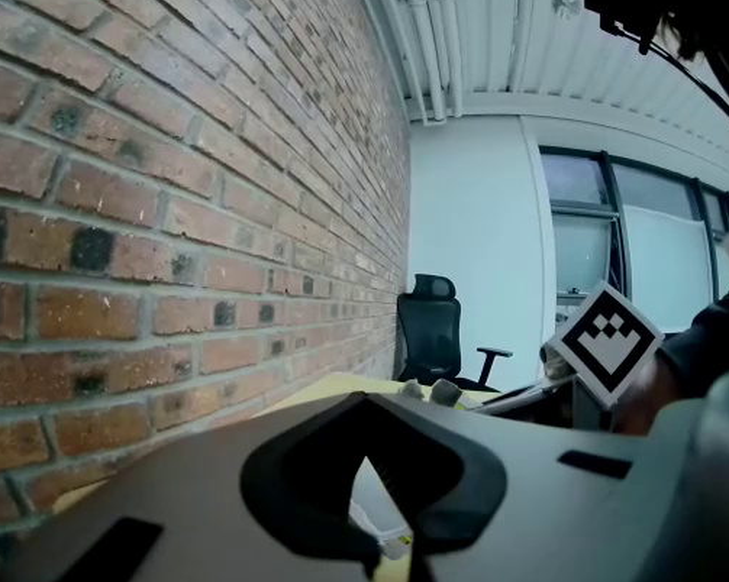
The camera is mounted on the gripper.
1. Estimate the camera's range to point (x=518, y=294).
around 143.2 centimeters
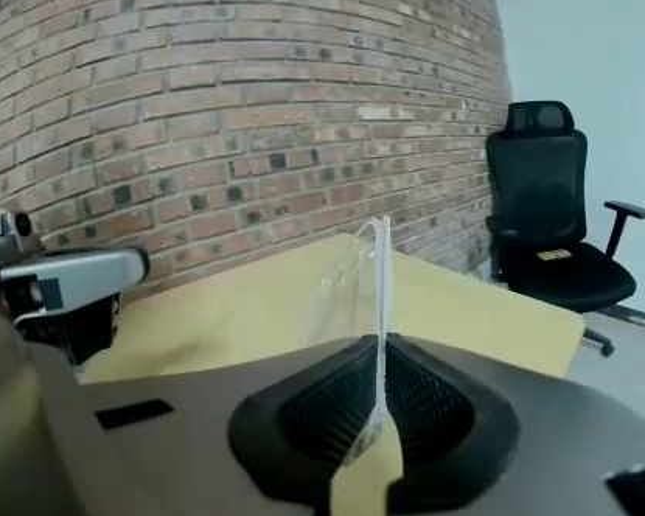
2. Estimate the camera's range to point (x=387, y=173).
around 70.0 centimeters
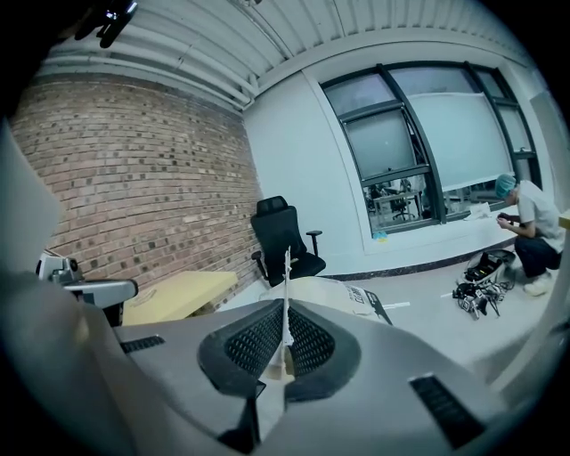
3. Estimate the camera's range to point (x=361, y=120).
around 128.8 centimeters
